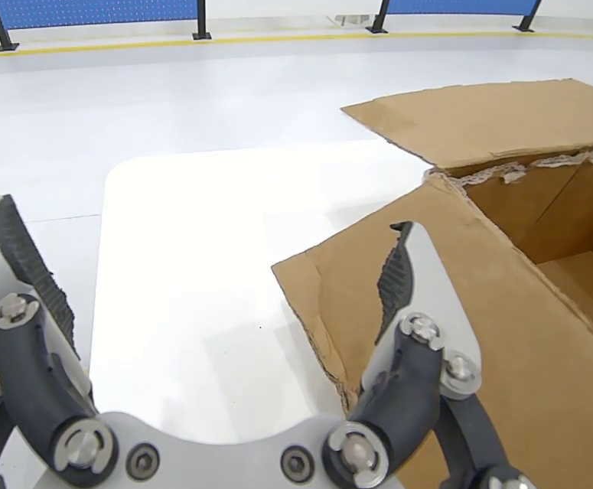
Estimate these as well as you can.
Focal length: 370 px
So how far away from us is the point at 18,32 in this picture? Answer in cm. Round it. About 207 cm.
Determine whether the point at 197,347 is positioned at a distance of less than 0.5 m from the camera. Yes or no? yes
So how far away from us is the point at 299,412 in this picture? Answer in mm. I'd say 294 mm.
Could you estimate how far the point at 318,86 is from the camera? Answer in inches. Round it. Looks like 86 in.
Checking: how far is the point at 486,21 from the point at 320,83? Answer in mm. I get 2134 mm.
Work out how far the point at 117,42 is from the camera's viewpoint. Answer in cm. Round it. Its depth is about 230 cm.
